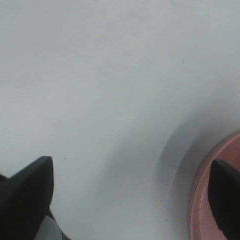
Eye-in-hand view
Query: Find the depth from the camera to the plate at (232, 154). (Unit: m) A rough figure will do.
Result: Approx. 0.26 m
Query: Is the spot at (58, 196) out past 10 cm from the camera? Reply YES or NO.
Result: YES
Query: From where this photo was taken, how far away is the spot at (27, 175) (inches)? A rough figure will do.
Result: Approx. 4 in
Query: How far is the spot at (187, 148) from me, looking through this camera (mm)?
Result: Approx. 267 mm
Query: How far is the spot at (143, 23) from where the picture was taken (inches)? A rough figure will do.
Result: Approx. 11 in
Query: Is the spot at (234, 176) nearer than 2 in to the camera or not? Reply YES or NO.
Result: NO
